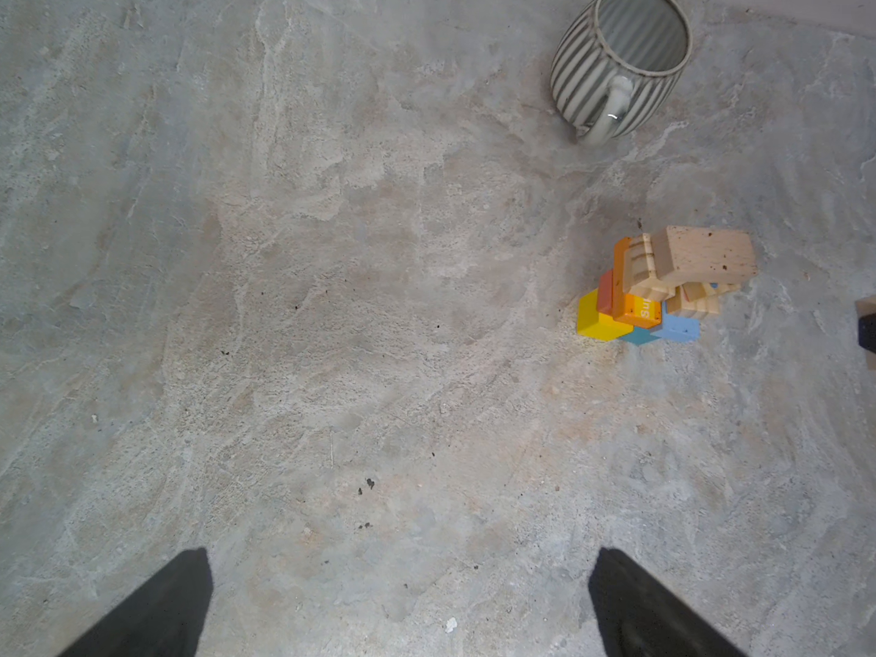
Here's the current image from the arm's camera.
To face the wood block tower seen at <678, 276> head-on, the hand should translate 17.6 centimeters to the right and 0.5 centimeters up.
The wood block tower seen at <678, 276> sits 25.5 centimeters from the camera.
